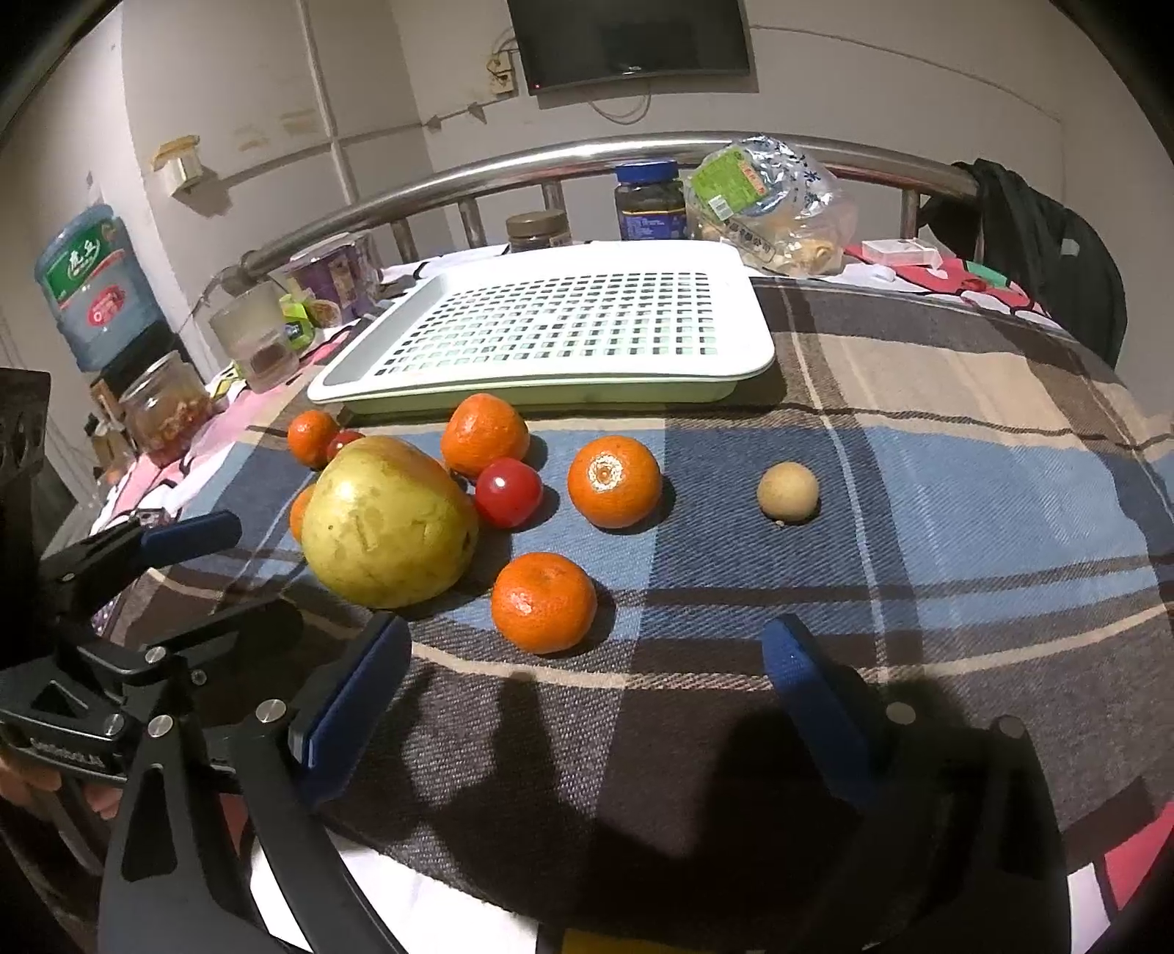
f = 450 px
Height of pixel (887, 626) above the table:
0.0 centimetres
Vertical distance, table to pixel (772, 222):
5.2 centimetres
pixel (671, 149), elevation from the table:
12.0 centimetres
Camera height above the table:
15.2 centimetres
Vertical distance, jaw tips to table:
3.5 centimetres
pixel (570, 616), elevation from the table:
2.2 centimetres
